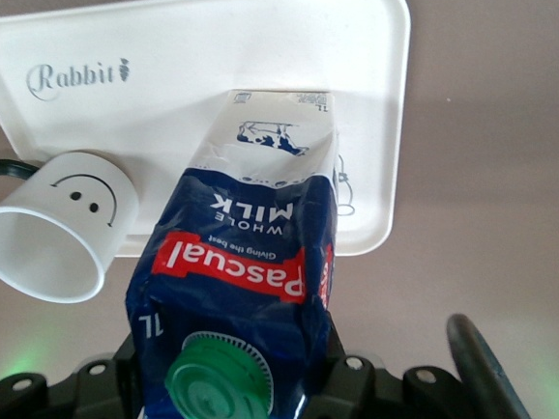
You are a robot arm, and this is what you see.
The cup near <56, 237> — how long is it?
Roughly 11.8 cm
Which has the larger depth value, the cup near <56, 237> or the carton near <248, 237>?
The cup
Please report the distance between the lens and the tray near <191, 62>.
Roughly 26.3 cm
